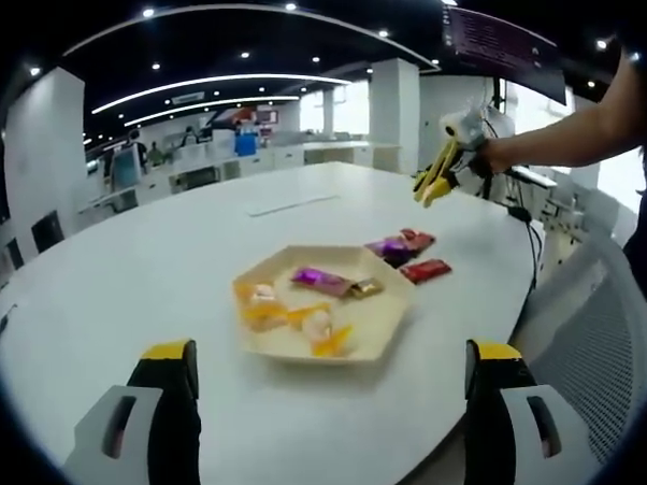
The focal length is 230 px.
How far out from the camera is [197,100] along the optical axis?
468.9cm

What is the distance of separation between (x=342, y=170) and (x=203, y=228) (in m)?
0.797

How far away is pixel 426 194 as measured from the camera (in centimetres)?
37.1

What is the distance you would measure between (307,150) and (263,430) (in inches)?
118.31

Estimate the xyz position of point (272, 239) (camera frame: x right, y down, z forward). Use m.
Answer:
(-0.102, -0.007, 0.448)

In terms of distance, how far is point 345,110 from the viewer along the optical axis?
16.677 feet

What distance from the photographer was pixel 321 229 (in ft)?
1.581

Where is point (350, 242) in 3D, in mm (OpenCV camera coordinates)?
(52, 0, 427)

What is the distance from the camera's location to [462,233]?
44.5 centimetres

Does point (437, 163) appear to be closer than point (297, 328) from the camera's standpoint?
No

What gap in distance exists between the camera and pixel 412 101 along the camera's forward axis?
12.010 ft

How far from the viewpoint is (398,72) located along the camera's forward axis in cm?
325.6

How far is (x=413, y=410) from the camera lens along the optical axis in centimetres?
14.6

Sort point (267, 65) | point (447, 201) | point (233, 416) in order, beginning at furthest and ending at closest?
1. point (267, 65)
2. point (447, 201)
3. point (233, 416)

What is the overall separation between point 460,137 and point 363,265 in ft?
0.947

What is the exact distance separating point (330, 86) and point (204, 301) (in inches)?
256.20

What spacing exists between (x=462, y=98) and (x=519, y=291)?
512.6cm

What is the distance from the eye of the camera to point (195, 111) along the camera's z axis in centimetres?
506.9

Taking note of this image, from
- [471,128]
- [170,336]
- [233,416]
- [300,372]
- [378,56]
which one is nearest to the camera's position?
[233,416]

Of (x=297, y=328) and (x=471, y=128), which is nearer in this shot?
(x=297, y=328)

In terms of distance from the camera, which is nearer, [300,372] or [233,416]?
[233,416]

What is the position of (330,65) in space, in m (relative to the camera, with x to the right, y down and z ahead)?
(0.126, -4.134, 4.117)

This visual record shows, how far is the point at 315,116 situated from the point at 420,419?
646.3cm
